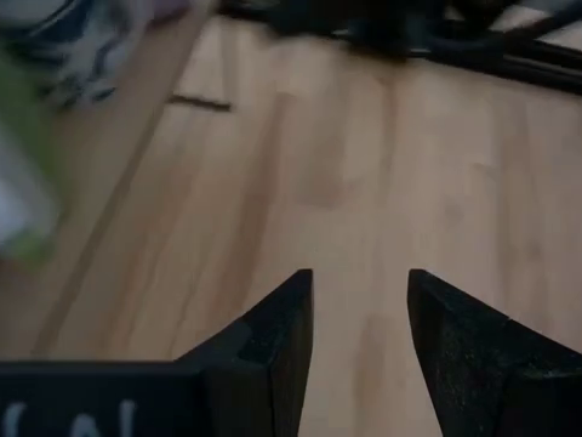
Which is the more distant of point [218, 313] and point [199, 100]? Point [199, 100].
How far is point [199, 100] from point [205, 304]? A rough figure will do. 25 cm.
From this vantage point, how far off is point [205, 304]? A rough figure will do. 36 cm.
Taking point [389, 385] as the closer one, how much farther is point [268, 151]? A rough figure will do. 11 cm.
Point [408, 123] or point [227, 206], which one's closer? Point [227, 206].
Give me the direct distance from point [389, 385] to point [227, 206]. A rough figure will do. 23 cm.
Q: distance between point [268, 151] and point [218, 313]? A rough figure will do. 19 cm.
